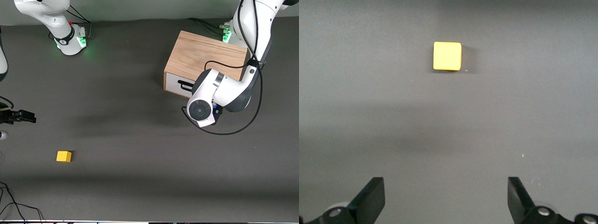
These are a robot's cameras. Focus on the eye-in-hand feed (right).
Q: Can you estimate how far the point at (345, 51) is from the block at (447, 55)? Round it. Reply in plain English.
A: The Euclidean distance from the block at (447, 55) to the point at (345, 51) measures 23 centimeters.
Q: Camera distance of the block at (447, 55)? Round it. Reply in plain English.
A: The range from the camera to the block at (447, 55) is 39 centimeters.
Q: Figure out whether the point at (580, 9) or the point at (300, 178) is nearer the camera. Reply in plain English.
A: Between the point at (300, 178) and the point at (580, 9), the one closer to the camera is the point at (580, 9).
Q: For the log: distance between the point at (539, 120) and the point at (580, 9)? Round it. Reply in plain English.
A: The distance separating the point at (539, 120) and the point at (580, 9) is roughly 23 centimeters.
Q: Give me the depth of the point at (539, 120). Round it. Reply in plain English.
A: The camera's distance to the point at (539, 120) comes out to 46 centimeters.
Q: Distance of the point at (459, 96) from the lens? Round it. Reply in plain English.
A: The distance between the lens and the point at (459, 96) is 46 centimeters.
